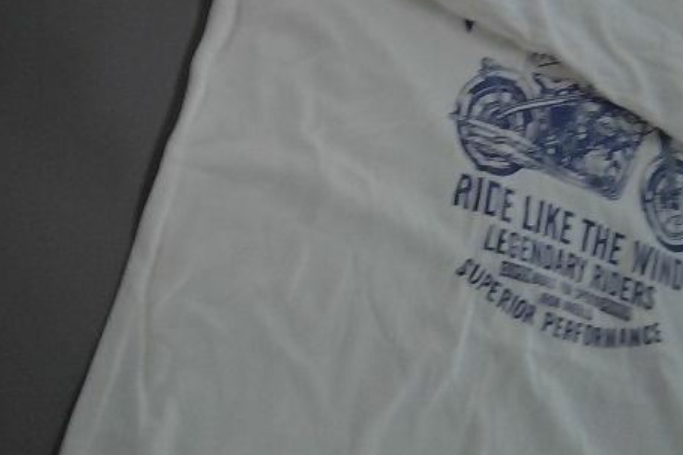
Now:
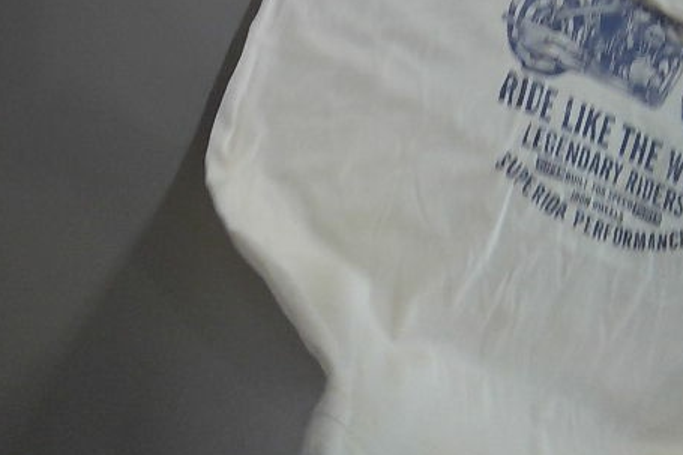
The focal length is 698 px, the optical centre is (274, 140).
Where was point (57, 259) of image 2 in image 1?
out of view
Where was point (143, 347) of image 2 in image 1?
out of view
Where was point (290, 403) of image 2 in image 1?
out of view
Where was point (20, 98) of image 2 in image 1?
out of view
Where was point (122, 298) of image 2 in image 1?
out of view
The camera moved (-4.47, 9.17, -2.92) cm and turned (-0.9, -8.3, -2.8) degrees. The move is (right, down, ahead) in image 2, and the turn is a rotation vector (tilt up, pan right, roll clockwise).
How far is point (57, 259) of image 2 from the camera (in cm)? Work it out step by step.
Same point in image 1: out of view, so can't triangulate
Depth by eye ≈ 29.1 cm
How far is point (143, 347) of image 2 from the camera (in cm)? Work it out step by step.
Same point in image 1: out of view, so can't triangulate
Depth by eye ≈ 30.0 cm
